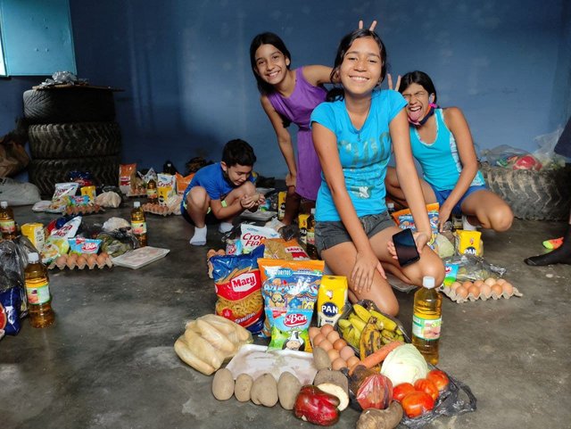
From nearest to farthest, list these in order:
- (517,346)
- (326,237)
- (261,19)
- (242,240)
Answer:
(517,346), (326,237), (242,240), (261,19)

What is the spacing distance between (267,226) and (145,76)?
11.6 ft

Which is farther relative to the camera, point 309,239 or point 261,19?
point 261,19

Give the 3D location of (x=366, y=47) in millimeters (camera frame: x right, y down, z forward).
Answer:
(356, -735, 2041)

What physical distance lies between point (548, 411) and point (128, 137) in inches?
232

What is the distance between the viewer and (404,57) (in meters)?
5.07

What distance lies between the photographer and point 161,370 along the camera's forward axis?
71.5 inches

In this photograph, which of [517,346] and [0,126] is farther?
[0,126]

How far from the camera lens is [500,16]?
15.1 ft

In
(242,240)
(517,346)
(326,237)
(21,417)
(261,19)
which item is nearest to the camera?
(21,417)

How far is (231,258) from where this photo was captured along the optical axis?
6.97 feet

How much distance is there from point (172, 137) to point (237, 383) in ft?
16.3

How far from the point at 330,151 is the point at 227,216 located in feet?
5.40

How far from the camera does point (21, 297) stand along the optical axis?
7.29 ft

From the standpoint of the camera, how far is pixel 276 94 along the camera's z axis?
2.99m

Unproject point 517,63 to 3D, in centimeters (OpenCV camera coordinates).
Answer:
(233, -151, 464)

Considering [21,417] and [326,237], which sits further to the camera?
[326,237]

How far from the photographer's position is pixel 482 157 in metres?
4.60

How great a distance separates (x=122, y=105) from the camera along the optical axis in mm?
6258

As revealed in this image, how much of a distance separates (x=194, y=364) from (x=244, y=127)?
4.40 m

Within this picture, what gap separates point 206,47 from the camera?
5766 mm

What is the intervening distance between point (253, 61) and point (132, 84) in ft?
12.7

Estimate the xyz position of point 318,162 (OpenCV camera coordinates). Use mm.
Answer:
(222, -353, 3162)
